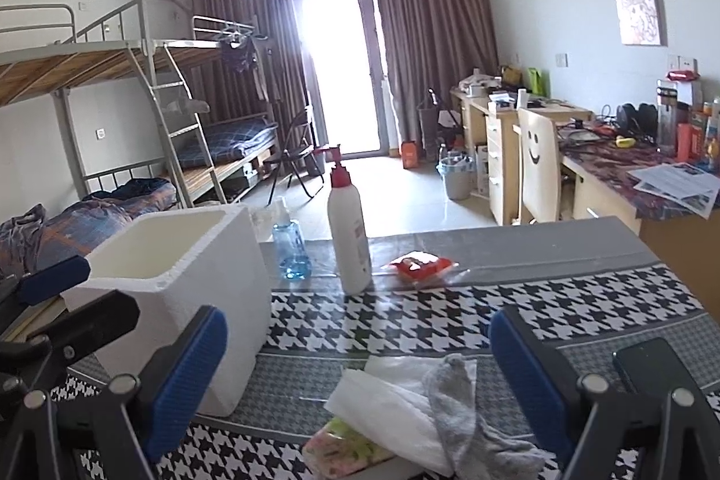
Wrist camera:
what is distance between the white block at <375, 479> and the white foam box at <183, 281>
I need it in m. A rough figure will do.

around 0.22 m

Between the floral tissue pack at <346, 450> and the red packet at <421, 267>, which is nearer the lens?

the floral tissue pack

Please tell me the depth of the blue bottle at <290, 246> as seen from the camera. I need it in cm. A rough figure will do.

around 52 cm

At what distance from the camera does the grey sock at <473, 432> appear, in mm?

around 222 mm

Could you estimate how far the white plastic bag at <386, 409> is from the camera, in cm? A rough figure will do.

around 24 cm

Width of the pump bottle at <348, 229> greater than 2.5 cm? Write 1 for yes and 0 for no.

1

